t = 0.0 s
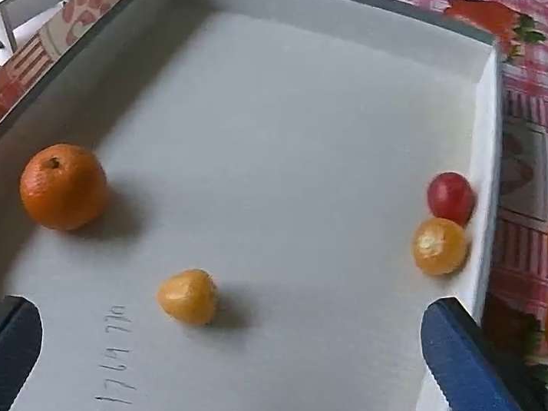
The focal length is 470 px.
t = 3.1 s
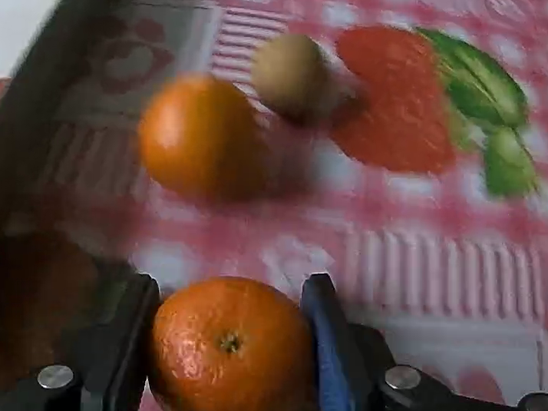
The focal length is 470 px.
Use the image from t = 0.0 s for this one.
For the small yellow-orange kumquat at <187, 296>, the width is 0.021 metres.
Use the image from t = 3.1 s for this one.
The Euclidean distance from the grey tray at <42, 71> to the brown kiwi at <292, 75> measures 0.083 metres.
